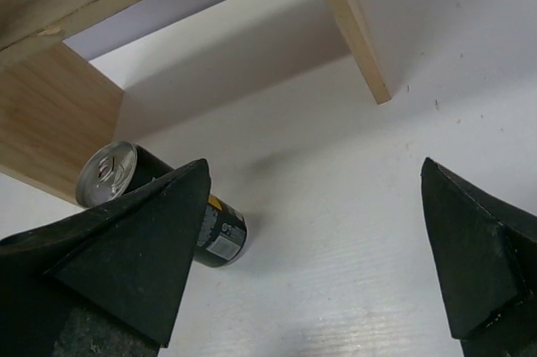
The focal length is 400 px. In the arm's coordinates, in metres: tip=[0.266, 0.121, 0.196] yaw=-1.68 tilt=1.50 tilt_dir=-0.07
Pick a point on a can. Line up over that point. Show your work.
Can: pixel (121, 167)
Going straight down, the gripper lands at: (428, 286)
Gap right in the image: about -0.168 m
Gap up in the image: about 0.059 m
Image right, in the arm's axes = (cos(yaw), sin(yaw)) = (cos(-1.68), sin(-1.68)) = (-0.109, -0.994)
Image up, in the arm's axes = (-sin(yaw), cos(yaw)) = (0.994, -0.109)
Move = gap right * image right + gap up * image up = -0.168 * (-0.109, -0.994) + 0.059 * (0.994, -0.109) = (0.077, 0.161) m
Goal = tip + move = (0.266, 0.121) + (0.077, 0.161) = (0.343, 0.282) m
Distance to move = sqrt(0.077^2 + 0.161^2) = 0.178 m
Lined up before moving (within 0.02 m)? 0.178 >= 0.02, so no
